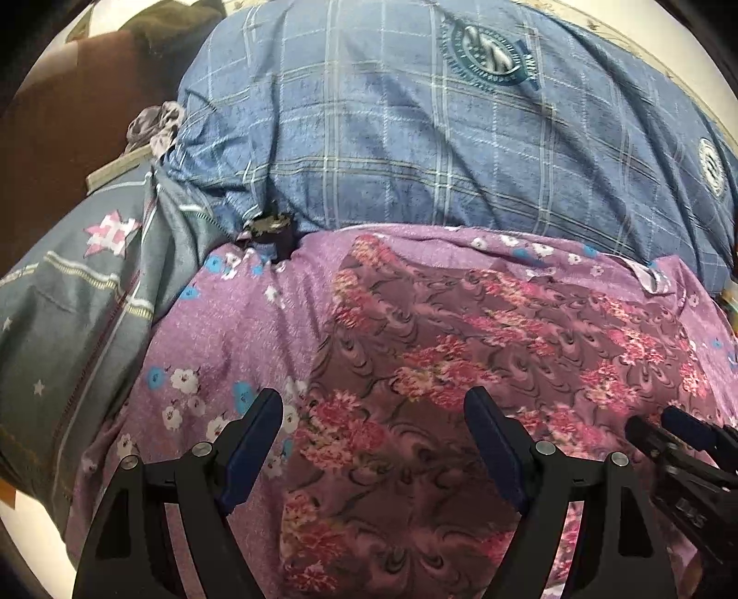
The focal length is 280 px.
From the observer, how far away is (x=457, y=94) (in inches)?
11.14

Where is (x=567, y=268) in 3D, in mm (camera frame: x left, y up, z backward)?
(-251, 60, -305)

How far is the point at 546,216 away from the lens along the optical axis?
32.2 centimetres

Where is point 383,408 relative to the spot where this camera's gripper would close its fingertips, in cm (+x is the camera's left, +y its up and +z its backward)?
(-0.7, -2.2, -3.8)

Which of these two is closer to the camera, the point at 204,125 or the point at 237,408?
the point at 237,408

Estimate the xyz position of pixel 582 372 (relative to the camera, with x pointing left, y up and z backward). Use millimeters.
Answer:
(-171, -47, -185)

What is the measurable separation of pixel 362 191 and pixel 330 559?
1.228ft

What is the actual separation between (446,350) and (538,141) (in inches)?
12.85

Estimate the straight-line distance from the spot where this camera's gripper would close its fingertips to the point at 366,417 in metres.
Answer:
0.045

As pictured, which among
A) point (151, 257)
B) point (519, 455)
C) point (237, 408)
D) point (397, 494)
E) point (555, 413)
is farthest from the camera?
point (151, 257)

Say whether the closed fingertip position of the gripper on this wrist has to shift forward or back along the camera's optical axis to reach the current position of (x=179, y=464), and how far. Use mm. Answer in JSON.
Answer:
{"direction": "back", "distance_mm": 70}

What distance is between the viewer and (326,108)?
313 millimetres

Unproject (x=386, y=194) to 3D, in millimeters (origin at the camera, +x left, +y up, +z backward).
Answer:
(-19, 156, -348)

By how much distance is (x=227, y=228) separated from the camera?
0.360 meters

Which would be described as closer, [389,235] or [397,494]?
[397,494]

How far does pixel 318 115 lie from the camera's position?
319 millimetres

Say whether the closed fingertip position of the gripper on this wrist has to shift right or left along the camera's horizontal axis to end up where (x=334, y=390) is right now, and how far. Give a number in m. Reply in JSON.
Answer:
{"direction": "left", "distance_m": 0.024}

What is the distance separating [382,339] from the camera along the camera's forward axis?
0.204 meters

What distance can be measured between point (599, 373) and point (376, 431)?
0.629 ft

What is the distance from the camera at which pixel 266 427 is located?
92 millimetres

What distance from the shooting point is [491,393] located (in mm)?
166

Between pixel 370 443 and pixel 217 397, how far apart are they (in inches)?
4.62

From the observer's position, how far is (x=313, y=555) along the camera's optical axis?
0.100 m

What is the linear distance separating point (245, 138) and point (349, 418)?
1.293 feet

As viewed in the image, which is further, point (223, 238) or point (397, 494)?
point (223, 238)

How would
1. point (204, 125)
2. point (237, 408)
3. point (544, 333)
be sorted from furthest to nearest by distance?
point (204, 125), point (544, 333), point (237, 408)

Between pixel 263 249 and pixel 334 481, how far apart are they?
0.302m
